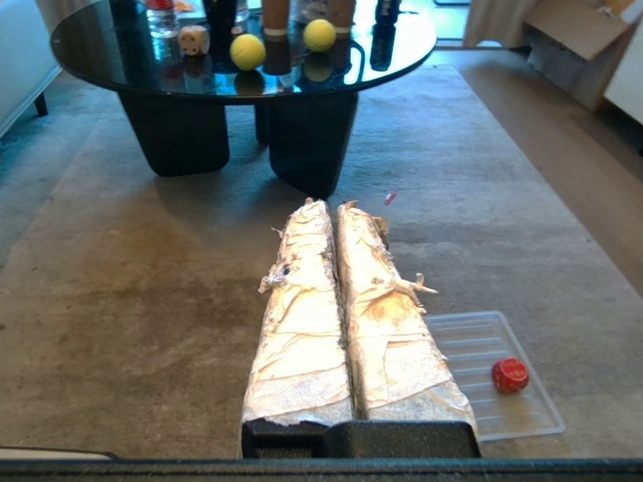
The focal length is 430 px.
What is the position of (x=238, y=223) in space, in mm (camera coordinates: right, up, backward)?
(-226, 48, -1156)

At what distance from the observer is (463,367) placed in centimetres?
86.8

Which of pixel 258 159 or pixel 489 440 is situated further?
pixel 258 159

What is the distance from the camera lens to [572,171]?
145.0 centimetres

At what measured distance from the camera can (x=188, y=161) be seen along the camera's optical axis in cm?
126.9

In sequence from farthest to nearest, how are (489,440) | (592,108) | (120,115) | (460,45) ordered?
(460,45), (592,108), (120,115), (489,440)

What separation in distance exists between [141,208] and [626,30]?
173.9cm

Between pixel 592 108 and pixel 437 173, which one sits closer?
pixel 437 173

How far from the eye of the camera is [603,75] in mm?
1680

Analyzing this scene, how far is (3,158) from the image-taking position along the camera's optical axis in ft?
4.365

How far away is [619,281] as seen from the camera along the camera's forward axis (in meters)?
1.079

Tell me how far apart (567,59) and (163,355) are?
1959mm

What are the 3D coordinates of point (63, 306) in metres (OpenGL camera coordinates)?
(-0.578, -0.146, -0.923)

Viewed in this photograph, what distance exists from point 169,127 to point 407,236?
2.355 feet

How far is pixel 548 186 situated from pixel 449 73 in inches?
34.26

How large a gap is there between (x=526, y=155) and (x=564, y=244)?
1.466ft

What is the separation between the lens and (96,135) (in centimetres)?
145.8

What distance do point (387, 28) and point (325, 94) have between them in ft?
1.335

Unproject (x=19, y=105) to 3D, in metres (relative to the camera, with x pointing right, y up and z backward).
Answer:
(-0.914, 0.410, -1.234)

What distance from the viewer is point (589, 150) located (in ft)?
5.096

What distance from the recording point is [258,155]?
55.53 inches

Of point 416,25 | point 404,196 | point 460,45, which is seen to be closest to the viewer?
point 416,25
